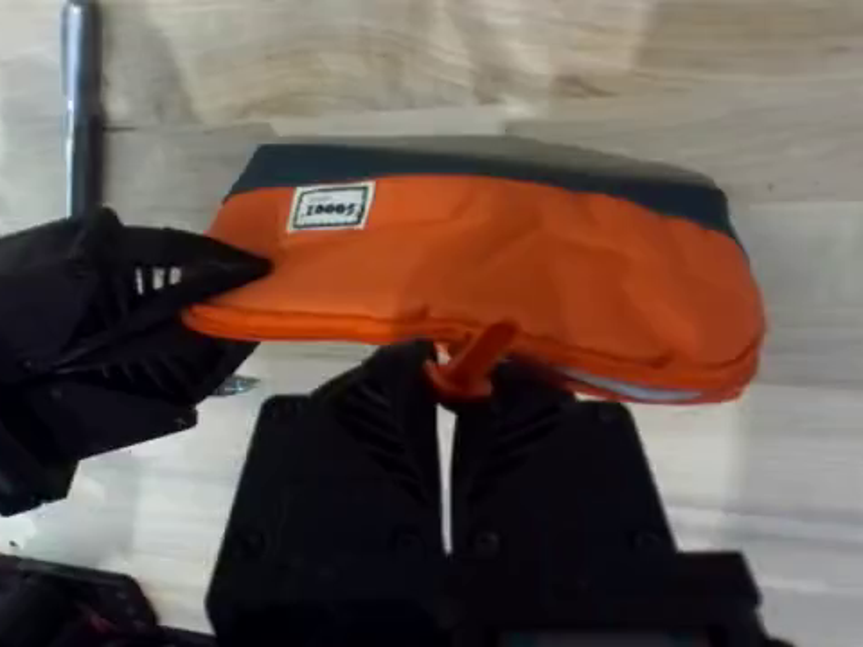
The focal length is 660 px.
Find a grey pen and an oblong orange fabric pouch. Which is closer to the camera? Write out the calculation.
Grey pen: pixel (87, 53), depth ≈ 29.1 cm
Oblong orange fabric pouch: pixel (551, 241), depth ≈ 22.9 cm
Comparison: 22.9 < 29.1
Closer to the camera: oblong orange fabric pouch
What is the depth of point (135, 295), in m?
0.233
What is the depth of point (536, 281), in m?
0.221
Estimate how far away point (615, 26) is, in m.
0.239
